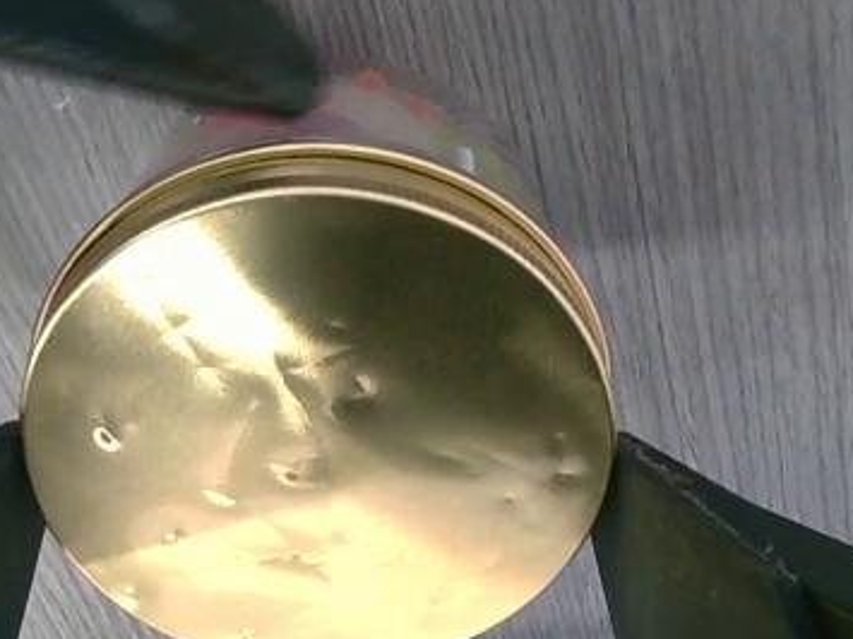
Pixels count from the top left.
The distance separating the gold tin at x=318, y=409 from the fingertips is 29 millimetres.
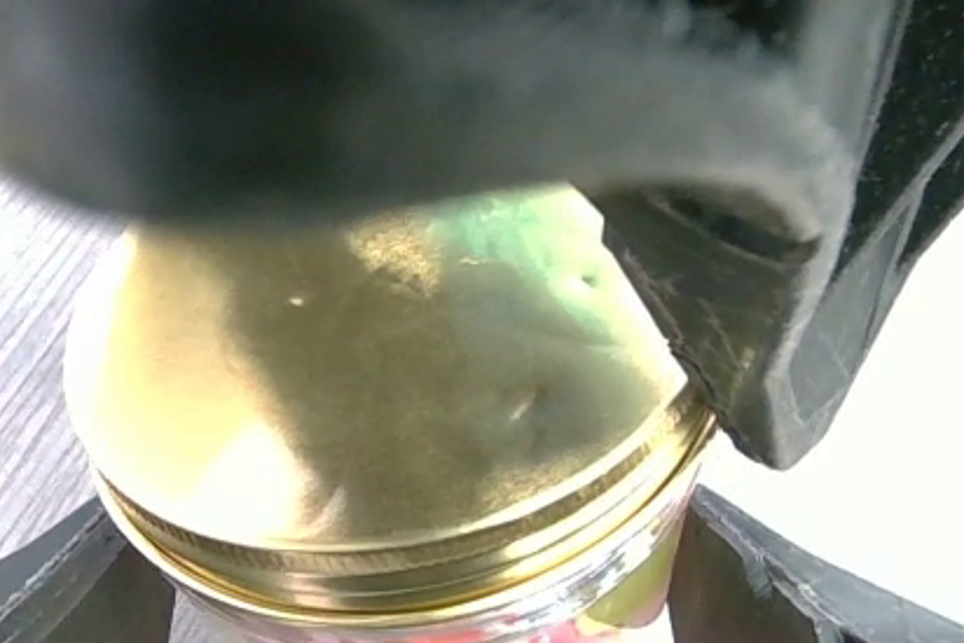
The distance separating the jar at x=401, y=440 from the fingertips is 56 millimetres.
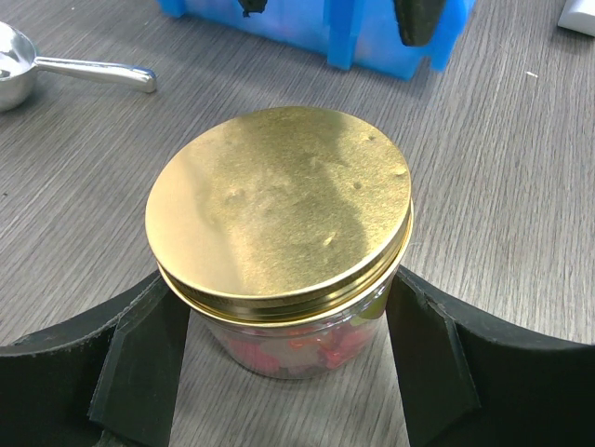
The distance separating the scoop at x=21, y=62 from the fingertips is 209 millimetres.
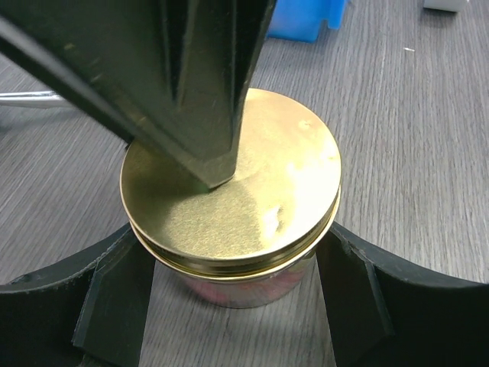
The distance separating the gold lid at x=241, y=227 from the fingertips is 56 millimetres.
